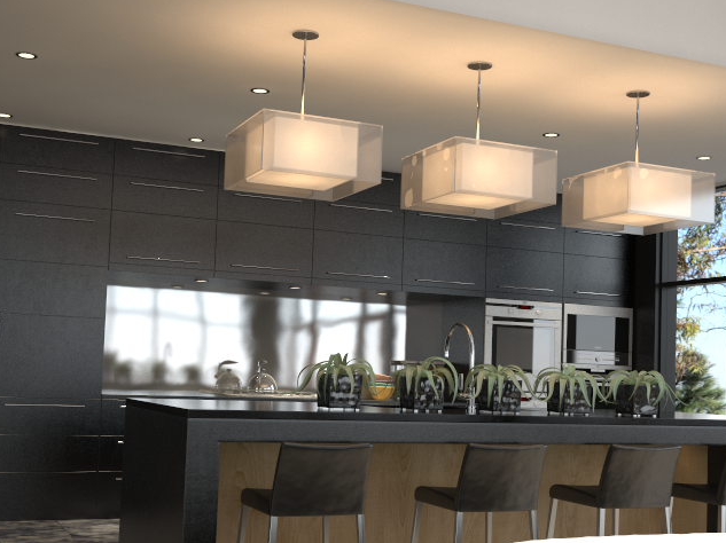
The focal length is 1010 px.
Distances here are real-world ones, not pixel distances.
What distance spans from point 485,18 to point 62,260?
3.45 meters

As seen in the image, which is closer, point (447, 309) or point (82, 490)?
point (82, 490)

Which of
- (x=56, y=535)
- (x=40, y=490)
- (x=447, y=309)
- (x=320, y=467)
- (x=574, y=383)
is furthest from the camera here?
(x=447, y=309)

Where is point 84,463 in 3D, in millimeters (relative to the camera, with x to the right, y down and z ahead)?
(-1800, 1241, 6481)

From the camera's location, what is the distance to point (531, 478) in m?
4.14

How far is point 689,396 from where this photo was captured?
7847 millimetres

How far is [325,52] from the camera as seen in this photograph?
4.84m

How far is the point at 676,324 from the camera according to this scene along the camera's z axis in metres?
8.06

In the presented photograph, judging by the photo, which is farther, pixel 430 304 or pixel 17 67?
pixel 430 304

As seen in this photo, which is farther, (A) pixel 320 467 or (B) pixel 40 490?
(B) pixel 40 490

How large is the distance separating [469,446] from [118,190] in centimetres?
362

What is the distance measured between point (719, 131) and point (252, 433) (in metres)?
3.71

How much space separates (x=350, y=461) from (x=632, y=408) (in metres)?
1.65

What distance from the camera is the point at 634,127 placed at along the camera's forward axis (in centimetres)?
604

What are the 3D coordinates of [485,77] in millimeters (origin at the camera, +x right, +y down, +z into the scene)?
(618, -977, 5149)

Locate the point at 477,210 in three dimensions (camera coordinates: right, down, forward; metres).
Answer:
(0.59, -0.31, 5.20)

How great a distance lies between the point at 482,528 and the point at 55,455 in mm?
3021

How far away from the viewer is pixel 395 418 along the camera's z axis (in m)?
3.99

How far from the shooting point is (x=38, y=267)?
6472mm

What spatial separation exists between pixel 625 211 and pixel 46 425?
3.83 meters

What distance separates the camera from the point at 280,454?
3689 millimetres

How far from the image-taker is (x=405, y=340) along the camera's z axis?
27.1ft

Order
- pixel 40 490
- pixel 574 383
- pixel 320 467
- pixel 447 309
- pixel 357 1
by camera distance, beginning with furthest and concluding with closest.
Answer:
pixel 447 309 > pixel 40 490 > pixel 574 383 > pixel 357 1 > pixel 320 467
